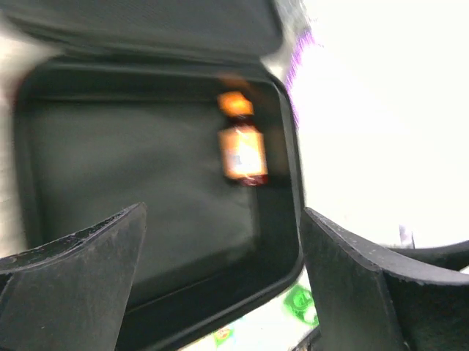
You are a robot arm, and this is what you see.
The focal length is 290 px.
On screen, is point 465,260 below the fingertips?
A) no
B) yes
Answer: B
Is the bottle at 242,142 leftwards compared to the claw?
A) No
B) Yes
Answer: A
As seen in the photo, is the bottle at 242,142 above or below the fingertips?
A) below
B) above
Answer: B
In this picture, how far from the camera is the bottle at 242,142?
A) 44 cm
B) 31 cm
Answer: B
